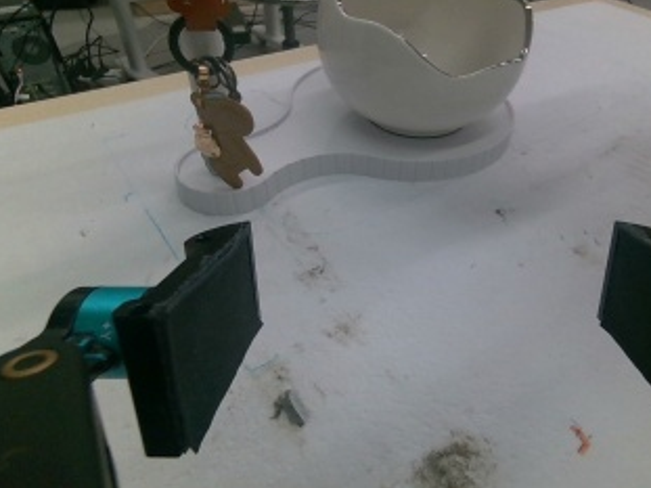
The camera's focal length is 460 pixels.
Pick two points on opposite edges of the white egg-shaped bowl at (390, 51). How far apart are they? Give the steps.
True size ≈ 12.1 cm
Opposite edges: (323, 63), (524, 63)
Size in the image = 524 - 323 = 201 px
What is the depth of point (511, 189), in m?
0.30
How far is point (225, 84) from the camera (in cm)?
21.5
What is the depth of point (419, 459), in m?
0.17
